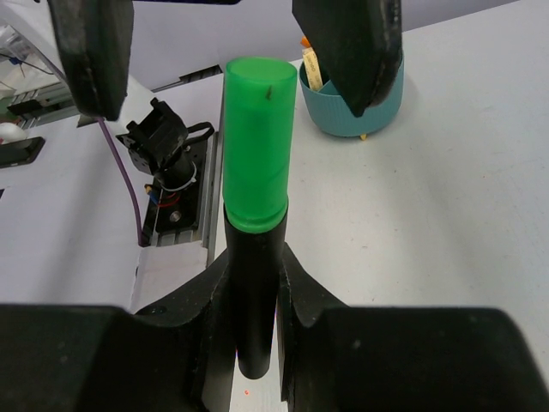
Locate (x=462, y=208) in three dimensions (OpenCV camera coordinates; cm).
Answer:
(23.2, -0.4, 41.2)

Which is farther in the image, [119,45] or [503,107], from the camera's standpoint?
[503,107]

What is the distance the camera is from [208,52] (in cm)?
72.2

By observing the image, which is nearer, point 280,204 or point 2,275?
point 280,204

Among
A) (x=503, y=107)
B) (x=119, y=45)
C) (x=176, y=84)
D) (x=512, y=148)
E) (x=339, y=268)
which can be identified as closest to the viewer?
(x=119, y=45)

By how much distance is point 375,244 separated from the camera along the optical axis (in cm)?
41.7

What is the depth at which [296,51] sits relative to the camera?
72.2 centimetres

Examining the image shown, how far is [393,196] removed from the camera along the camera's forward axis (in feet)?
1.475

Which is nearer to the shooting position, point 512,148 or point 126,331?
point 126,331

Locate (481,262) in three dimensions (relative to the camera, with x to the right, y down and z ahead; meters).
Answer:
(0.230, 0.057, 0.370)

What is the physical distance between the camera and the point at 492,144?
1.481 feet

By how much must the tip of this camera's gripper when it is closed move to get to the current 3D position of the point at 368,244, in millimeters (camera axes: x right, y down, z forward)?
(123, 25, 271)

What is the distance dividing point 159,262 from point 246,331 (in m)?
0.418

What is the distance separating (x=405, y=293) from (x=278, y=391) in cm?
17.4

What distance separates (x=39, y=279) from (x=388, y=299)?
0.538m

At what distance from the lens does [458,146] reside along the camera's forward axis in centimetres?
46.5

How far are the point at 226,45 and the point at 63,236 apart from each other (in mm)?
495

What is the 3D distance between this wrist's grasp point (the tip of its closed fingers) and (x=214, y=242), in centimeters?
35.1

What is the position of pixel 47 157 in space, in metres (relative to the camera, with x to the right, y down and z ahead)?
(-0.508, -0.120, 0.743)

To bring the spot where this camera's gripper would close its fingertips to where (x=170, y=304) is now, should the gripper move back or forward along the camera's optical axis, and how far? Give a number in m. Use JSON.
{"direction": "back", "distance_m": 0.071}

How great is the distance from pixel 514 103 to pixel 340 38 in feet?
1.764

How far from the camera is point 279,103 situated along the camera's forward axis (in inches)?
2.62

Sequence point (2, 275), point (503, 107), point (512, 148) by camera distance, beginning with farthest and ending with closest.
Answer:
point (2, 275) > point (503, 107) > point (512, 148)

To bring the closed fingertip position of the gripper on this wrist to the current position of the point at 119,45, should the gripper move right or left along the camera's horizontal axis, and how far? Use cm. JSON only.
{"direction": "left", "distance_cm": 2.4}

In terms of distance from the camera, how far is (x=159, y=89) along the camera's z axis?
78.2cm

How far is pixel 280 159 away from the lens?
0.246 feet

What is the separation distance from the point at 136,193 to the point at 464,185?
0.519m
